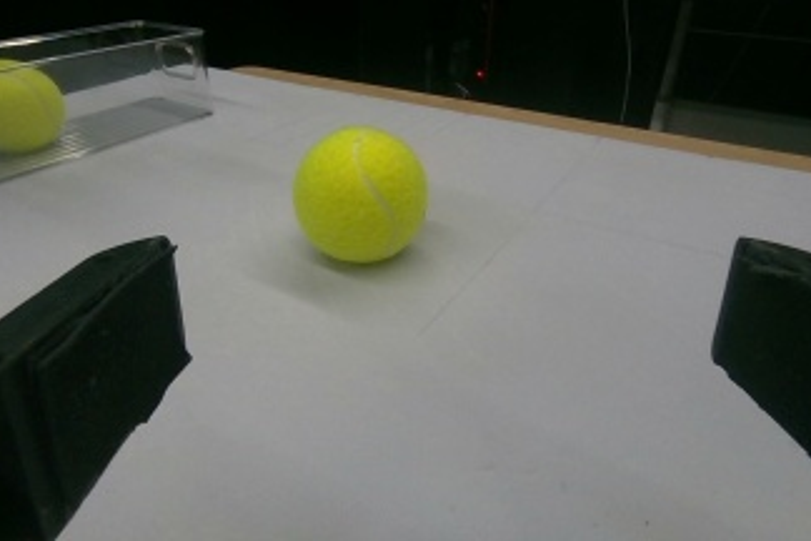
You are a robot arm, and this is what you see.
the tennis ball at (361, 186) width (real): 6.2 centimetres.
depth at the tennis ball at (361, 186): 23.8 centimetres.
